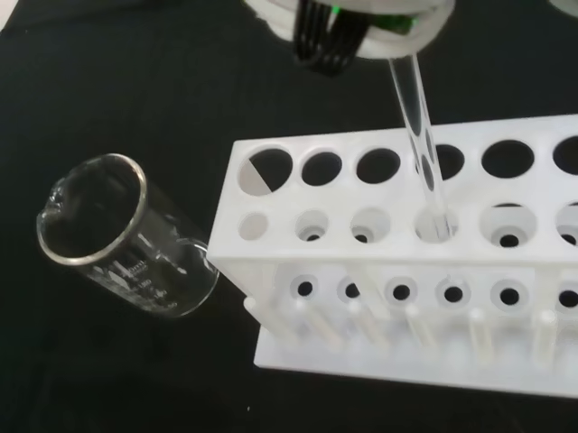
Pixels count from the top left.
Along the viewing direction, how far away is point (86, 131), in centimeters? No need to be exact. 50 centimeters
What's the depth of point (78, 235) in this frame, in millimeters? 331 millimeters
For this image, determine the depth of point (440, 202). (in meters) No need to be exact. 0.24 meters
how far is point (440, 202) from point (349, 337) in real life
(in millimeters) 111 millimeters
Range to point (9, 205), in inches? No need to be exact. 19 inches
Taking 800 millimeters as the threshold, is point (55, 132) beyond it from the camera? No
